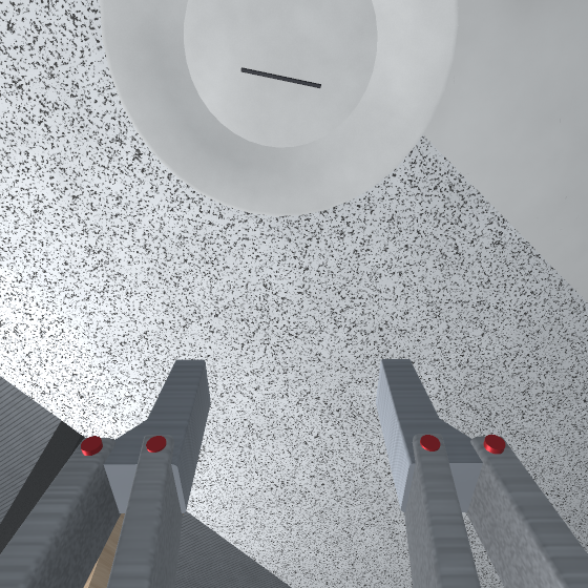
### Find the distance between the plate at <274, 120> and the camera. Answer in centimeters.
38.1

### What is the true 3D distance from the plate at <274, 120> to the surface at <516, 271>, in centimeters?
29.2

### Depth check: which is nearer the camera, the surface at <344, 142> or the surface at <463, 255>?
surface at <344, 142>

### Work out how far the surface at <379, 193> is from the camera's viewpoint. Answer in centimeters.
42.0

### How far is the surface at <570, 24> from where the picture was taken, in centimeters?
35.3

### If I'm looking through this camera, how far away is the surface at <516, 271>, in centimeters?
46.4

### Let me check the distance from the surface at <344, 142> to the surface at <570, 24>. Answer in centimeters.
19.8

